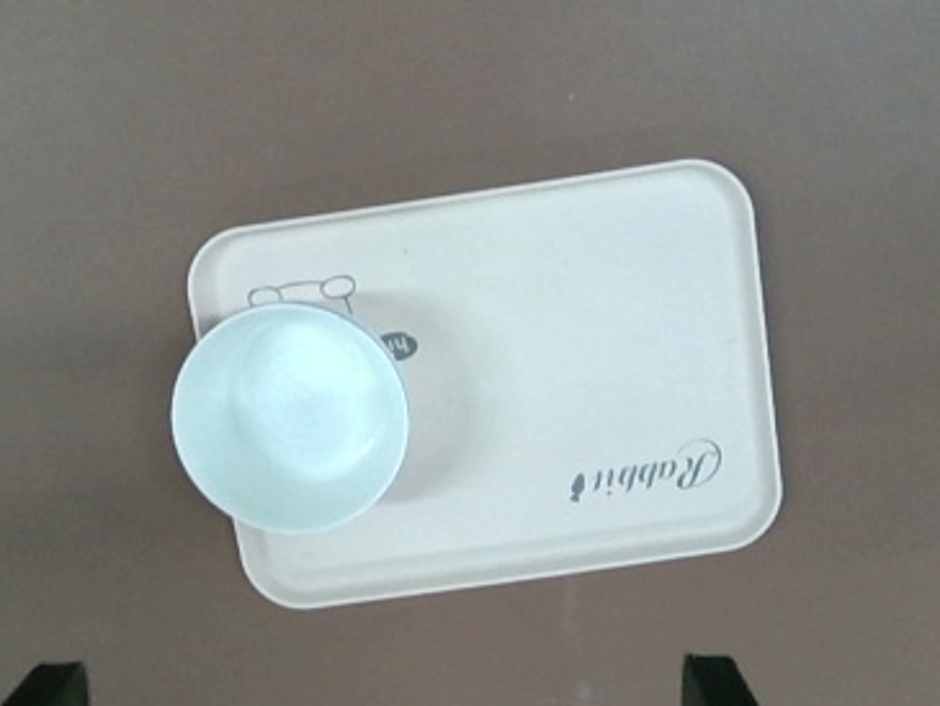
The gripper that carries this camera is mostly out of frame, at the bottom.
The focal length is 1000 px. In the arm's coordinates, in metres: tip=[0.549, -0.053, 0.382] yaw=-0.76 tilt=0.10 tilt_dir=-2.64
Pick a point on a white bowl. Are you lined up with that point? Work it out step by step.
White bowl: at (287, 403)
Spot straight below the gripper: (457, 282)
Gap right in the image ~ -0.092 m
Gap up in the image ~ -0.061 m
Image right, in the arm's axes = (cos(yaw), sin(yaw)) = (cos(-0.76), sin(-0.76)) = (0.725, -0.689)
Image up, in the arm's axes = (-sin(yaw), cos(yaw)) = (0.689, 0.725)
Move = gap right * image right + gap up * image up = -0.092 * (0.725, -0.689) + (-0.061) * (0.689, 0.725) = (-0.109, 0.019) m
Goal = tip + move = (0.549, -0.053) + (-0.109, 0.019) = (0.440, -0.034) m
Distance to move = sqrt((-0.109)**2 + 0.019**2) = 0.111 m
Lined up (within 0.02 m)? 0.111 >= 0.02, so no
